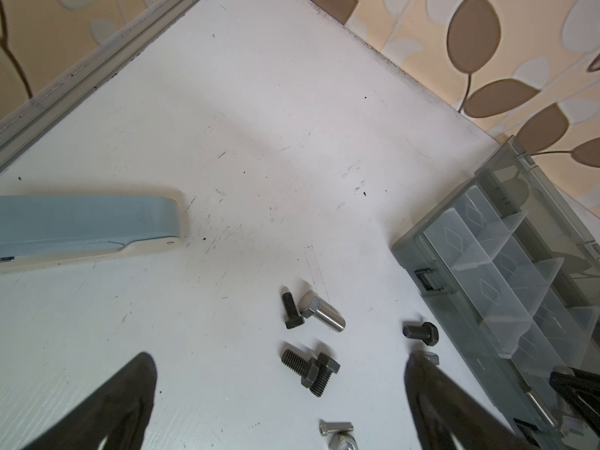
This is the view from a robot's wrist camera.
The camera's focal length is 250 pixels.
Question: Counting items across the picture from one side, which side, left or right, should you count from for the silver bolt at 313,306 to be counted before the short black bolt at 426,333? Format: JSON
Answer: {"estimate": "left"}

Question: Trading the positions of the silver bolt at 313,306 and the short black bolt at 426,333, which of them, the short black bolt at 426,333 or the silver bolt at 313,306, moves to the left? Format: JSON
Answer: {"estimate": "the short black bolt"}

